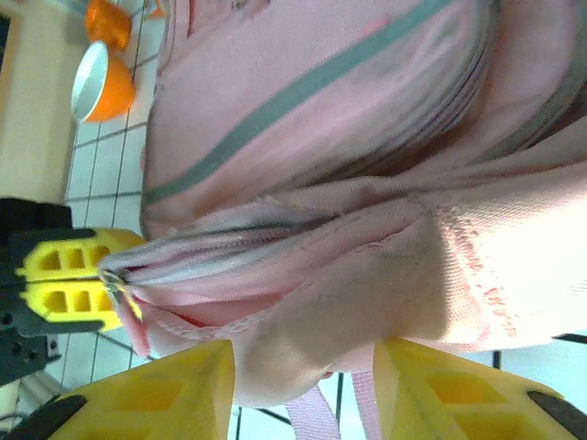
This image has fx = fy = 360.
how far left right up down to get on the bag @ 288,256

0.4 cm to the left; 1.0 cm up

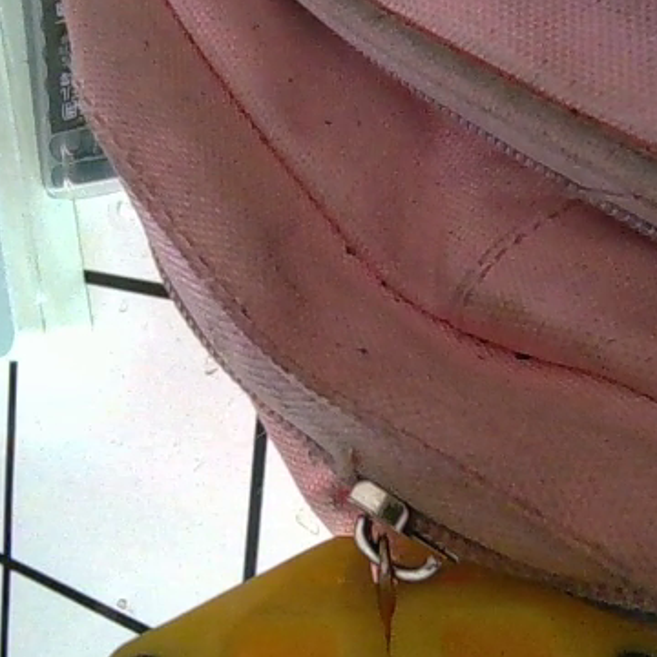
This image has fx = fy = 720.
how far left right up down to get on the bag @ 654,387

3.5 cm to the right; 2.3 cm up

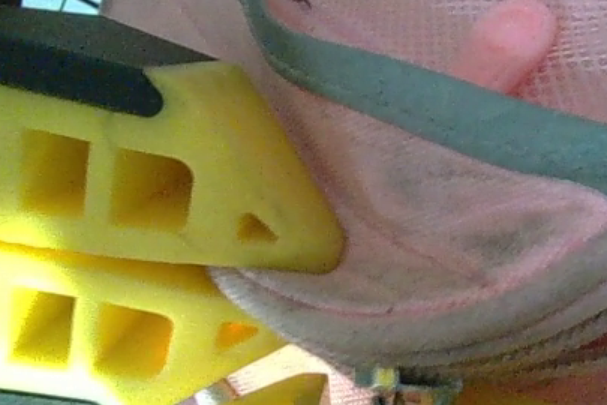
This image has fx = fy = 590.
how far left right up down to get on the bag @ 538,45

2.7 cm to the right; 5.0 cm up

